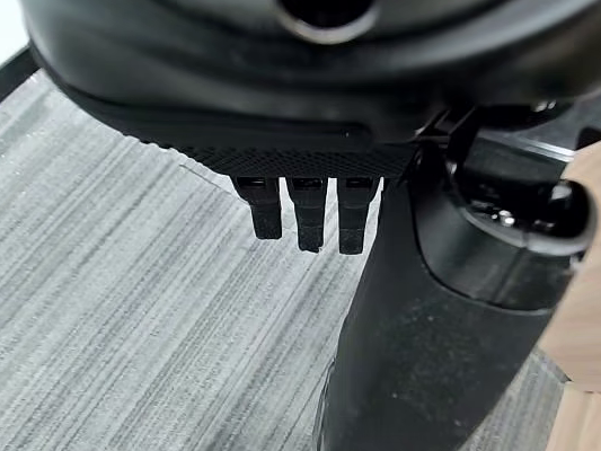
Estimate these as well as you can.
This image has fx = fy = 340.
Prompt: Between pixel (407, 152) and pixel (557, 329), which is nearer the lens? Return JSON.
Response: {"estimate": "pixel (407, 152)"}

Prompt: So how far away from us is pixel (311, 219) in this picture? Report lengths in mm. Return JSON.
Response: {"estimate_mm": 177}

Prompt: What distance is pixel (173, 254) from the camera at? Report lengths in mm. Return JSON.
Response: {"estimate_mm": 601}

